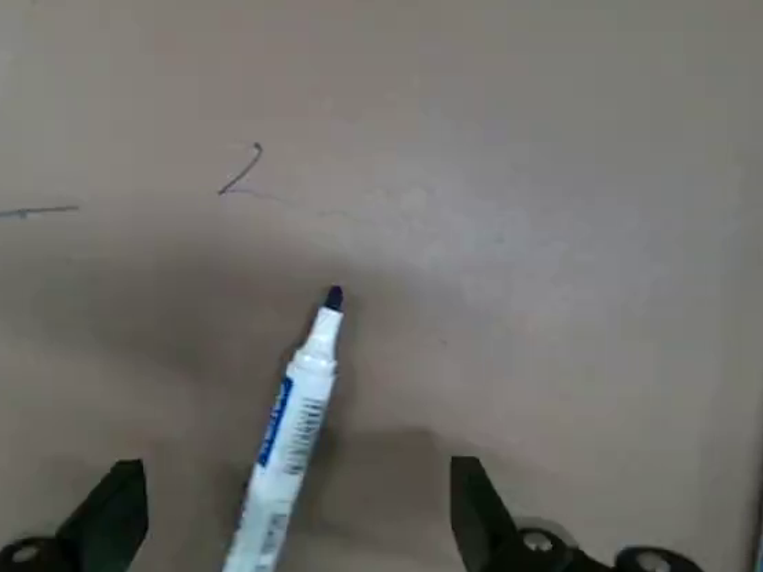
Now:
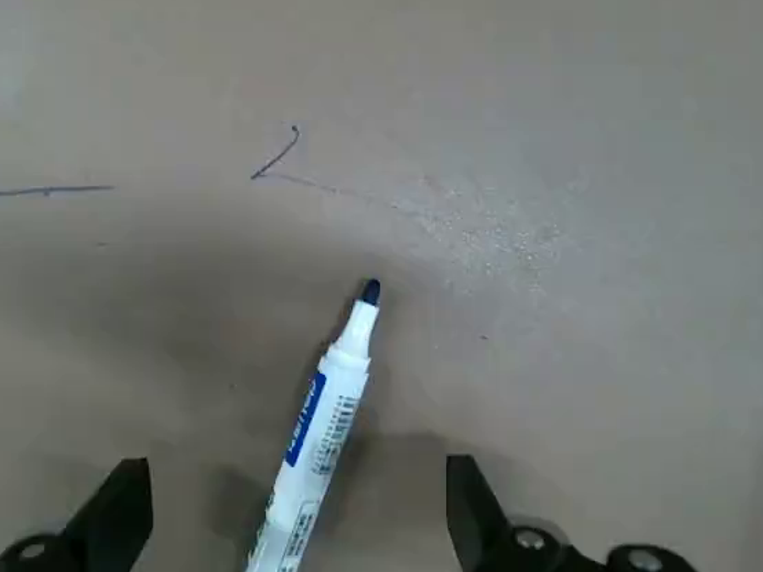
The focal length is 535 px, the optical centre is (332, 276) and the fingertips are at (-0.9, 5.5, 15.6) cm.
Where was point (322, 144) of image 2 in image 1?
[284, 160]
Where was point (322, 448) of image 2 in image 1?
[293, 449]
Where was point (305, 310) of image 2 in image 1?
[272, 318]
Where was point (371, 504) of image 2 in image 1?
[344, 500]
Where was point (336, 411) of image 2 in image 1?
[304, 413]
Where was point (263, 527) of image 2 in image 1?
[240, 526]
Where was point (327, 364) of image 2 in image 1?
[294, 369]
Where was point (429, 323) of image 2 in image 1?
[392, 325]
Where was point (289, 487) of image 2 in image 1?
[262, 487]
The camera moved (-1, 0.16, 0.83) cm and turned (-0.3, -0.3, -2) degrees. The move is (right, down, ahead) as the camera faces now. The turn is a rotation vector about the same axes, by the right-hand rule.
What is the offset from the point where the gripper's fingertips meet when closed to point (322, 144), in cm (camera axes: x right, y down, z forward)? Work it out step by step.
Match in image 1: (284, 160)
Lens distortion: small
Without the rotation = (284, 160) rotated by (0.3, 0.3, 2) degrees = (291, 156)
Disparity in x = 291 - 322 = -31 px
Pixels from centre = 291 - 332 = -41 px
Depth = (focal length * move right - pixels from centre * move ahead) / disparity = (535 * (-1) - (-41) * 0.83) / (-31) = (-535 - (-34.03)) / (-31) = -500.97 / (-31) = 16.2 cm
Right of the camera = (x - centre x) * depth / focal length = (322 - 332) * 16.2 / 535 = -0.3 cm
Down from the camera = (y - centre y) * depth / focal length = (144 - 276) * 16.2 / 535 = -4.0 cm
From the fingertips = (right, down, depth) - fingertips = (-0.3, -4.0, 16.2) - (-0.9, 5.5, 15.6) = (0.6, -9.5, 0.6) cm
Between the fingers? no
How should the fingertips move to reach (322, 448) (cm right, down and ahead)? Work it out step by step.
Match in image 1: (293, 449)
Lens distortion: small
Without the rotation = (293, 449) rotated by (0.3, 0.3, 2) degrees = (290, 444)
Disparity in x = 290 - 322 = -32 px
Pixels from centre = 290 - 332 = -42 px
Depth = (focal length * move right - pixels from centre * move ahead) / disparity = (535 * (-1) - (-42) * 0.83) / (-32) = (-535 - (-34.86)) / (-32) = -500.14 / (-32) = 15.6 cm
Right of the camera = (x - centre x) * depth / focal length = (322 - 332) * 15.6 / 535 = -0.3 cm
Down from the camera = (y - centre y) * depth / focal length = (448 - 276) * 15.6 / 535 = 5.0 cm
From the fingertips = (right, down, depth) - fingertips = (-0.3, 5.0, 15.6) - (-0.9, 5.5, 15.6) = (0.6, -0.5, 0.0) cm
Between the fingers? yes
